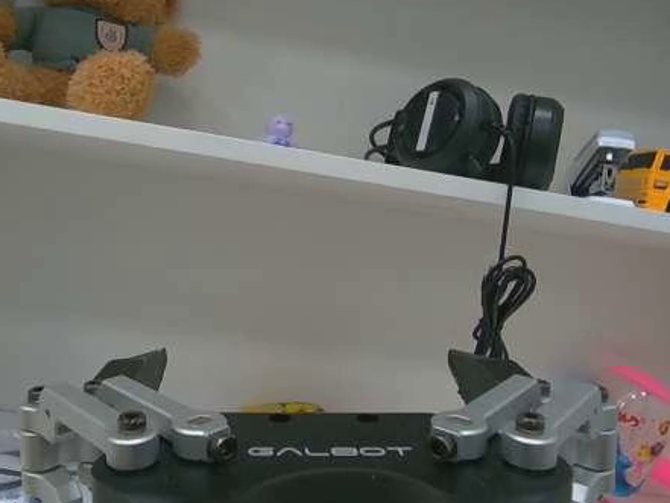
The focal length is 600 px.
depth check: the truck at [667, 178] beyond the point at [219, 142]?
yes
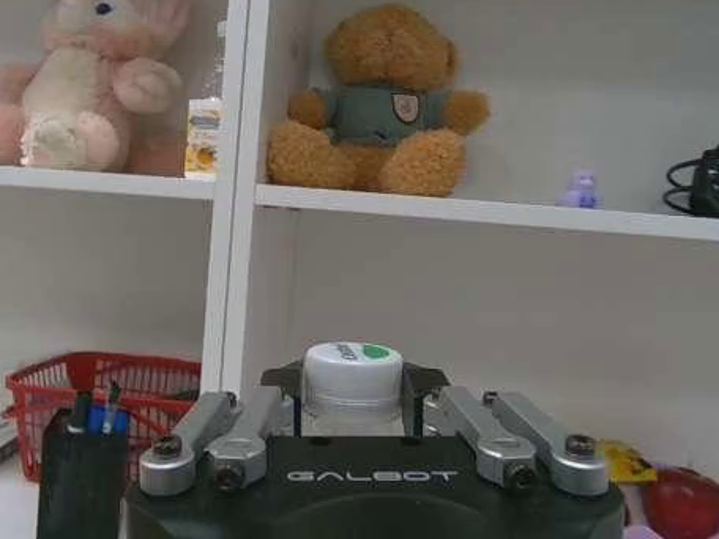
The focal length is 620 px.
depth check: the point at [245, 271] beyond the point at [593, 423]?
no
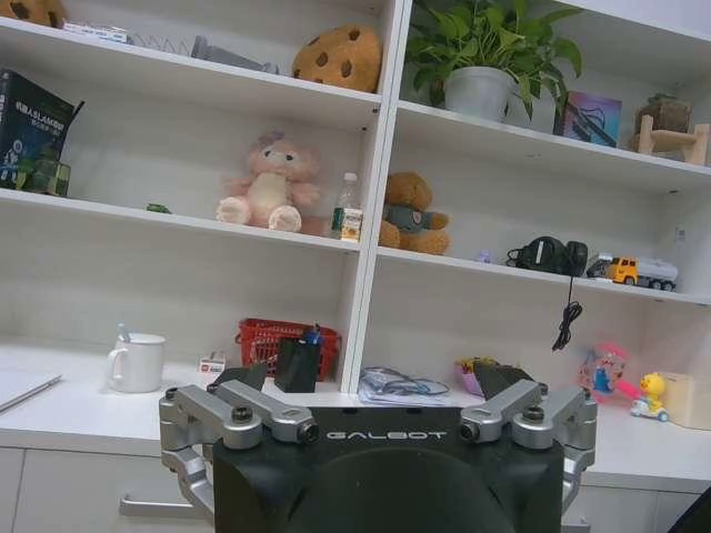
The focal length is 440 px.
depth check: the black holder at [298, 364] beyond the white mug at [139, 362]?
yes
